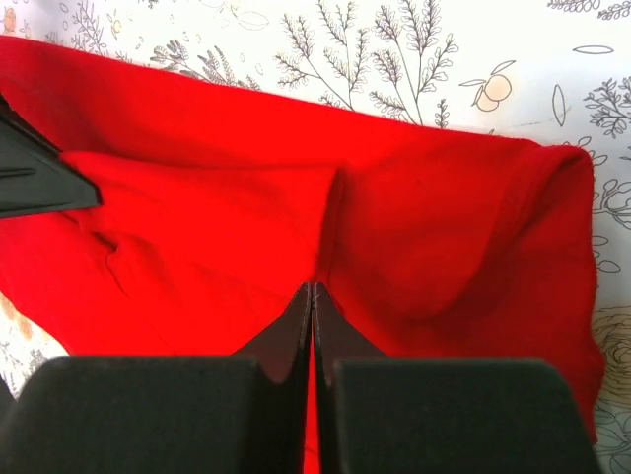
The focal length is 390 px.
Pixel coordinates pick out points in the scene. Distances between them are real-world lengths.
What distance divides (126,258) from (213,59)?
5.38 inches

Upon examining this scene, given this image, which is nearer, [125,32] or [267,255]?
[267,255]

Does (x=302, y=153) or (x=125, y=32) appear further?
(x=125, y=32)

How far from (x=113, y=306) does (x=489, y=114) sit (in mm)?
275

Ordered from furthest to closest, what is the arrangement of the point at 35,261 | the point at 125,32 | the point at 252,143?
the point at 35,261 > the point at 125,32 > the point at 252,143

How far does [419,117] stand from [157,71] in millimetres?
163

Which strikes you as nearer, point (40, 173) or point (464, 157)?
point (464, 157)

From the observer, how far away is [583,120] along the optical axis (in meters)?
0.131

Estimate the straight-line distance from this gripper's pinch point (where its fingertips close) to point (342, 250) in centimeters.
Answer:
3.8

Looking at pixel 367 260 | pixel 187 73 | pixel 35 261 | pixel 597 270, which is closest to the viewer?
pixel 597 270

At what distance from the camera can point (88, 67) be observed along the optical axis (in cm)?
26.4

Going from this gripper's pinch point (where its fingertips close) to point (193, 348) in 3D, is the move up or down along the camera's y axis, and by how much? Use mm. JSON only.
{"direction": "down", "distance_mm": 48}

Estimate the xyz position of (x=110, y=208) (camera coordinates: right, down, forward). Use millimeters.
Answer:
(-121, -19, 228)

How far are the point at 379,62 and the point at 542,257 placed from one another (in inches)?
3.99

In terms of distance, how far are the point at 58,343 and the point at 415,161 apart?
1.238ft

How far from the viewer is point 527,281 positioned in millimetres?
139

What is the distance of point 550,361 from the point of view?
5.38 inches

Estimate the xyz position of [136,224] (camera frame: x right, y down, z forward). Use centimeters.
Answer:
(-10.4, -1.0, 22.5)

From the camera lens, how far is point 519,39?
0.448 ft

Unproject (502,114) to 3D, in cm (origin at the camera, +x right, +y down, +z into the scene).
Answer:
(7.0, -4.7, 14.4)

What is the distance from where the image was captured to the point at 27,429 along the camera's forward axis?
0.030 meters

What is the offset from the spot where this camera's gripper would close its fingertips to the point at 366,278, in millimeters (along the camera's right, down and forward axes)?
(24, -2, 27)

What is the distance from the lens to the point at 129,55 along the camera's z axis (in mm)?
246

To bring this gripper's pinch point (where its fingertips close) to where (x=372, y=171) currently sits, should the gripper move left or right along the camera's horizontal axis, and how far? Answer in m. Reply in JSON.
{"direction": "right", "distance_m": 0.026}

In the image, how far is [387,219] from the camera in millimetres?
168

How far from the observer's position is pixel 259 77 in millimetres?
197

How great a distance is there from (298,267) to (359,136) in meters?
0.064
